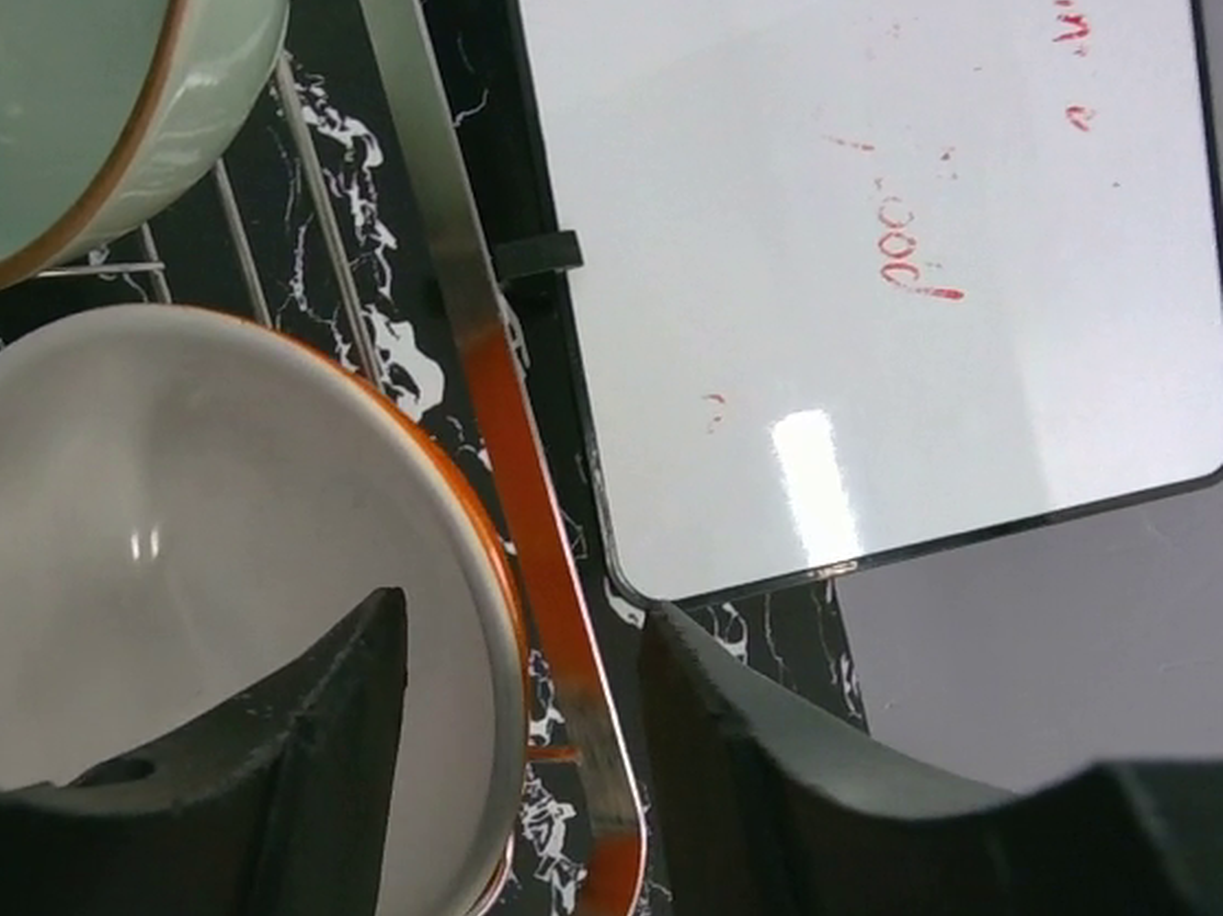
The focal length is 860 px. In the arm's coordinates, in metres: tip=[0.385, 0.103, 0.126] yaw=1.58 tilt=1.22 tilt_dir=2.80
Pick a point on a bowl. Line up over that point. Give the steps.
Bowl: at (158, 494)
Spot straight below the gripper: (231, 648)
Error right in the picture ≈ -0.046 m
Error up in the picture ≈ 0.023 m
Picture right, in the arm's axes = (cos(yaw), sin(yaw)) = (cos(1.58), sin(1.58)) = (-0.009, 1.000)
Picture up, in the arm's axes = (-sin(yaw), cos(yaw)) = (-1.000, -0.009)
Move = error right * picture right + error up * picture up = -0.046 * (-0.009, 1.000) + 0.023 * (-1.000, -0.009) = (-0.023, -0.046) m
Goal = tip + move = (0.385, 0.103) + (-0.023, -0.046) = (0.362, 0.057) m
Length of the move = sqrt((-0.023)^2 + (-0.046)^2) = 0.051 m
Lined up before moving (within 0.02 m)? 0.051 >= 0.02, so no
